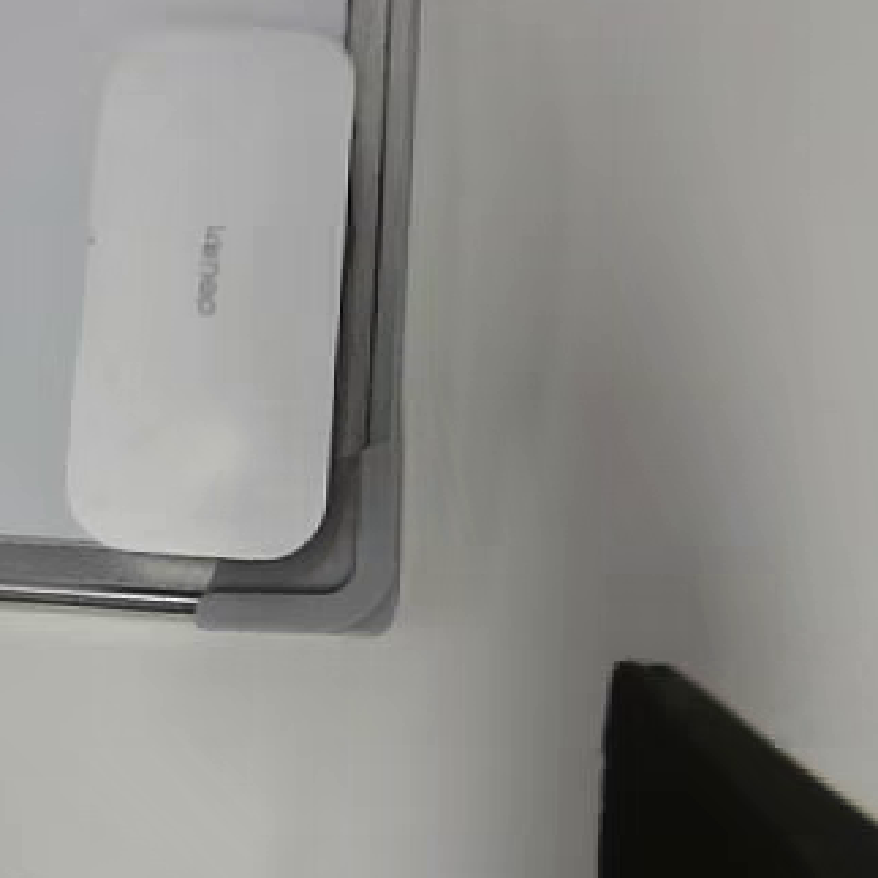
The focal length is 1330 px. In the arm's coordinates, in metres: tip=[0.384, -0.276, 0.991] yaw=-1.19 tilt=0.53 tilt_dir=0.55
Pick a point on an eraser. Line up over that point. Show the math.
Eraser: at (216, 292)
Going straight down, the gripper lands at: (312, 667)
Error right in the image ~ -0.021 m
Error up in the image ~ 0.087 m
Image right, in the arm's axes = (cos(yaw), sin(yaw)) = (cos(-1.19), sin(-1.19)) = (0.372, -0.928)
Image up, in the arm's axes = (-sin(yaw), cos(yaw)) = (0.928, 0.372)
Move = error right * image right + error up * image up = -0.021 * (0.372, -0.928) + 0.087 * (0.928, 0.372) = (0.073, 0.052) m
Target = tip + move = (0.384, -0.276) + (0.073, 0.052) = (0.457, -0.224) m
Distance to move = sqrt(0.073**2 + 0.052**2) = 0.090 m
Lined up before the move (within 0.02 m)? 0.090 >= 0.02, so no
